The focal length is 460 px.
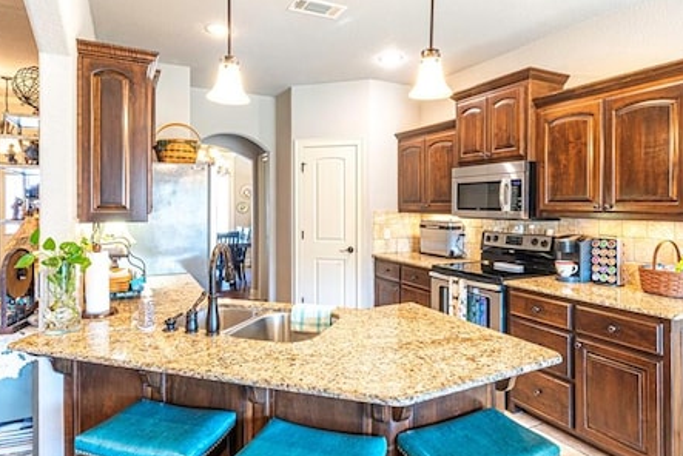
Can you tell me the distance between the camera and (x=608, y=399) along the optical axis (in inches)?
102

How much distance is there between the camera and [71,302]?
1.99 meters

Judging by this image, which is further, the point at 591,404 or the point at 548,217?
the point at 548,217

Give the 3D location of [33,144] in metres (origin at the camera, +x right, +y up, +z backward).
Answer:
(-1.99, 0.55, -2.97)

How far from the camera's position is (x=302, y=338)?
2150 millimetres

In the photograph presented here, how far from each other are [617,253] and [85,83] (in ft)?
10.7

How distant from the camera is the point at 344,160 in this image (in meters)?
4.95

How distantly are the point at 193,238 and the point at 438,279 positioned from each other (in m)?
1.97

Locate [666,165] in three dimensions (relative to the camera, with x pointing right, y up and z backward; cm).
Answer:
(182, 35, -254)

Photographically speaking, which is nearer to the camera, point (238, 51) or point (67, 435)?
point (67, 435)

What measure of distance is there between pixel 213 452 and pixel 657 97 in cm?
285

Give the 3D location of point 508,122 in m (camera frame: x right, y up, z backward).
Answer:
(1.28, 0.81, -3.47)

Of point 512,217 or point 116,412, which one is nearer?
point 116,412

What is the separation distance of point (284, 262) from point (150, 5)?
3162mm

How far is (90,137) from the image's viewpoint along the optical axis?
2226 millimetres

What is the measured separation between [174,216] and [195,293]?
2.91ft

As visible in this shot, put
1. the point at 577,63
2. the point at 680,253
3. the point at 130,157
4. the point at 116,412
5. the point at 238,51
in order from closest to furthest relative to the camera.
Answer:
the point at 116,412, the point at 130,157, the point at 680,253, the point at 577,63, the point at 238,51

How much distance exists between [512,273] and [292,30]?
251cm

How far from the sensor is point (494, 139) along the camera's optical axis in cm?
361

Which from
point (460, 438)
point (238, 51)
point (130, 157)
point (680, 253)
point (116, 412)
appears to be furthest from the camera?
point (238, 51)

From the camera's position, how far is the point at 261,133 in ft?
18.2

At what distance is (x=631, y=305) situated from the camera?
8.03 ft

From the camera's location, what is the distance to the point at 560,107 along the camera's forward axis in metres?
3.13
